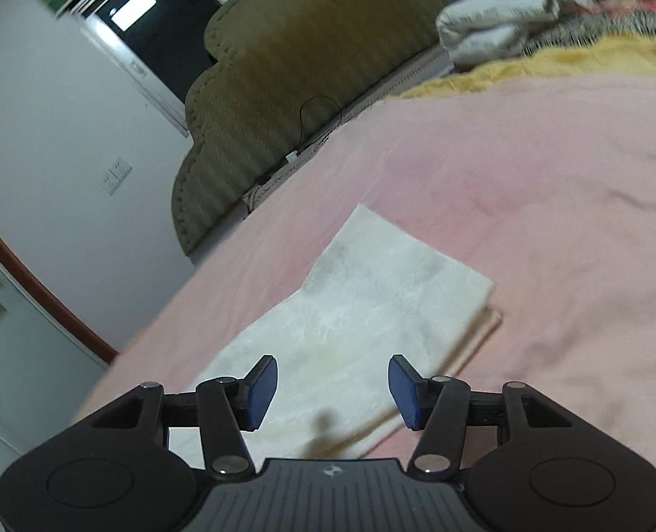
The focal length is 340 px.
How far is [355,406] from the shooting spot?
19.5 centimetres

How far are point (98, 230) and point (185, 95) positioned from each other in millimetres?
777

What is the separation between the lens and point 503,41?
54.5 centimetres

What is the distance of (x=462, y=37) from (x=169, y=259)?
1.52 metres

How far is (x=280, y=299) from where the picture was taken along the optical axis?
39.2cm

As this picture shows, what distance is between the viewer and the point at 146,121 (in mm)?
1331

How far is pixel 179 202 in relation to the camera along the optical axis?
1444 millimetres

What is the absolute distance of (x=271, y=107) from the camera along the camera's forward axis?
140.3 cm

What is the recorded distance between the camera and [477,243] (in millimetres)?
232

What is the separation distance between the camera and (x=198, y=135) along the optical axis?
136.9 centimetres

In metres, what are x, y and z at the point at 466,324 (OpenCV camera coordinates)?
(0.077, 0.032, 0.178)

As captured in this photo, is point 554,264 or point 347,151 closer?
point 554,264

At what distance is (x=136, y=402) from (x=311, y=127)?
1.54m

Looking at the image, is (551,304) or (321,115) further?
(321,115)

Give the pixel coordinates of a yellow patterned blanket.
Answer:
(588,53)

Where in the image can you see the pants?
[359, 306]

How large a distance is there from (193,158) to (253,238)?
0.96m

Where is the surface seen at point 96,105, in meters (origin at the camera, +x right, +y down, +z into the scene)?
(-1.104, -0.783, 1.229)

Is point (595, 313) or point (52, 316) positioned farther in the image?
point (52, 316)
